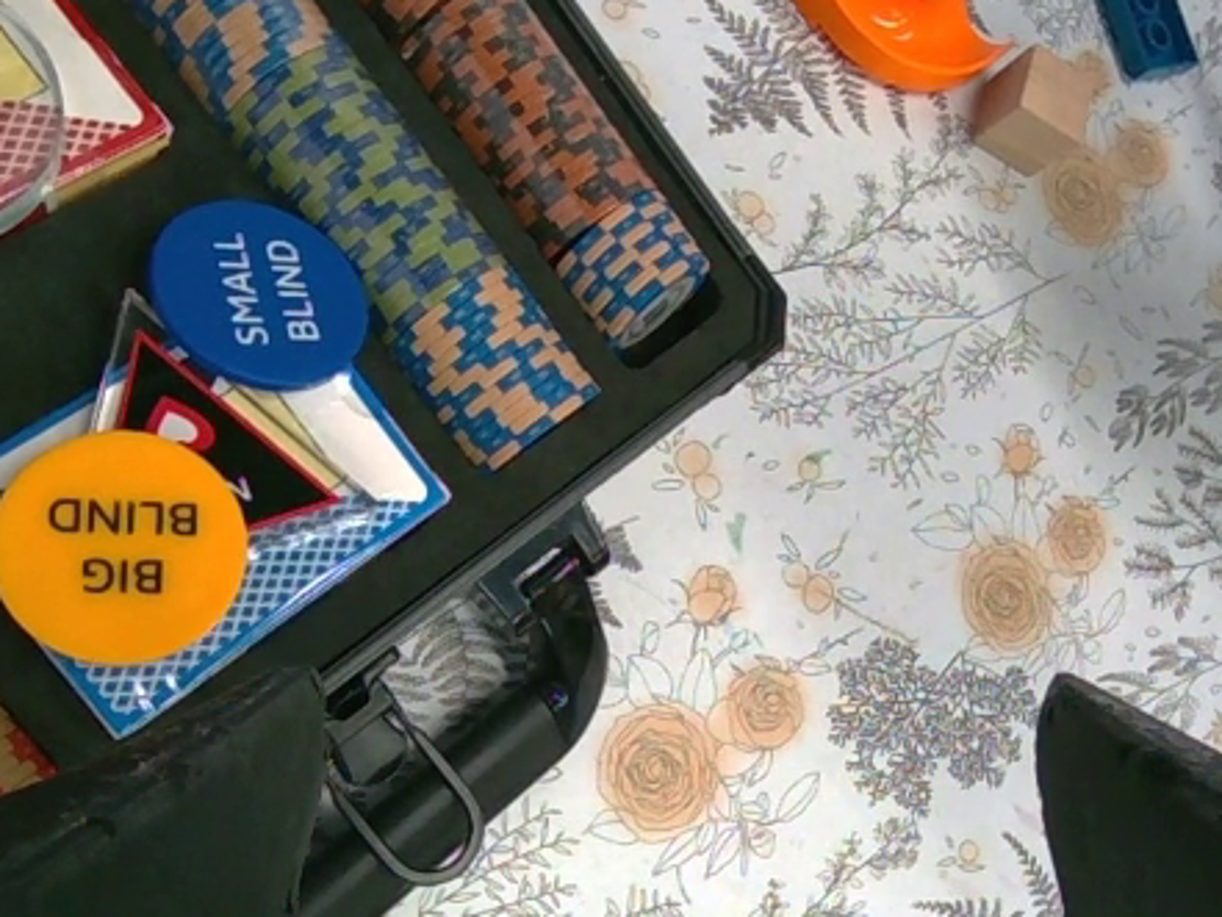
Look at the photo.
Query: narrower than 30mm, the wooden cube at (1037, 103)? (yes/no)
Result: No.
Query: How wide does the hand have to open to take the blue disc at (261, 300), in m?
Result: 0.047m, roughly.
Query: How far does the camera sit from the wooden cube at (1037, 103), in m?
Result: Somewhere near 0.433m.
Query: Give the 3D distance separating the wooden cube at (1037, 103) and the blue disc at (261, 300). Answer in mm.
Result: Roughly 298mm in a straight line.
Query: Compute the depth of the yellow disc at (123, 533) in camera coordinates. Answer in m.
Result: Approximately 0.243m.
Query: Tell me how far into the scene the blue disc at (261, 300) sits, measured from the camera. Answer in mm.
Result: Looks like 269mm.
